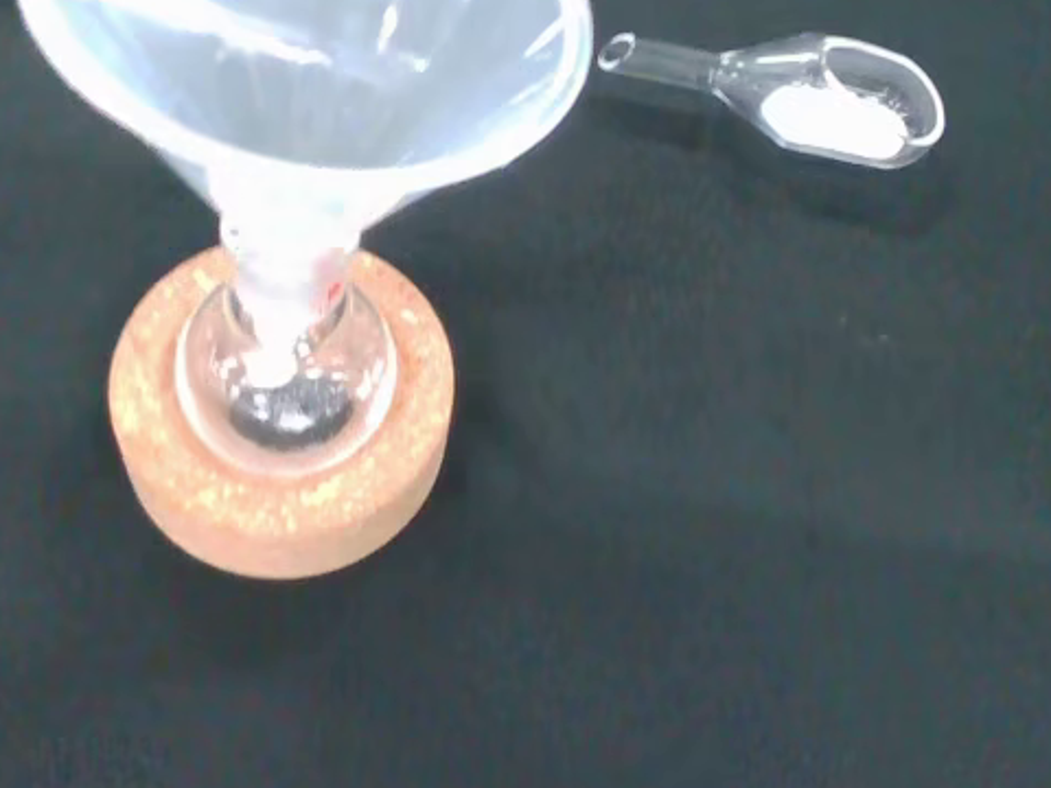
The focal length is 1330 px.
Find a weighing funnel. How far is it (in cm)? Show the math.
Position in the image: (833, 101)
Opposite edges: (603, 50), (944, 120)
Size in pixels = √((944 - 603)² + (120 - 50)²) = 348 px
True size ≈ 10.9 cm
Depth = focal length · true size / size in pixels = 1330 · 10.9 / 348 = 41.7 cm
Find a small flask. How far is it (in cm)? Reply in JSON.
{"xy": [283, 384], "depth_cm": 30.1}
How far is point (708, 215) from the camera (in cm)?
39.7
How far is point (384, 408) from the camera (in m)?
0.315
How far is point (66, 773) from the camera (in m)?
0.295
